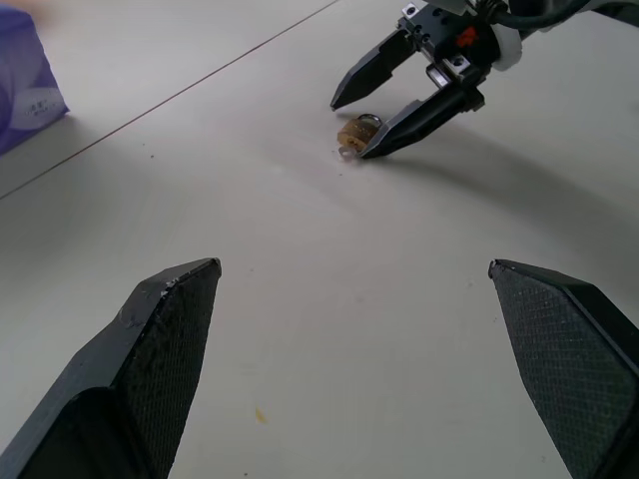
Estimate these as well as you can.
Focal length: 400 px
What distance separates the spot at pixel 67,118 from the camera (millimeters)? 280 millimeters.
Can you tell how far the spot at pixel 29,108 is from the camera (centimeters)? 25.7 centimeters.
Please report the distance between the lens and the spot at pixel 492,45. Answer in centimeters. 22.8 centimeters.
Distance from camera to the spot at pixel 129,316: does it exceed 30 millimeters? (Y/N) Y.
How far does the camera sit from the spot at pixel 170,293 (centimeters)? 7.2 centimeters.
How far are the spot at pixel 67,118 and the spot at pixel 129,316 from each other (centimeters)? 28.0 centimeters.
